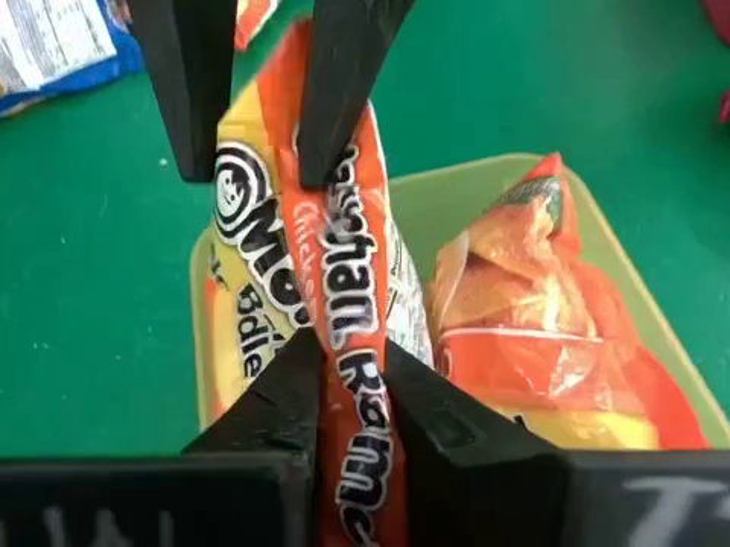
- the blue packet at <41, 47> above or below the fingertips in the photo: above
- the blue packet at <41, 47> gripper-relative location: 18 cm to the left, 8 cm up and 25 cm forward
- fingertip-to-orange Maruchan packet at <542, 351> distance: 5 cm
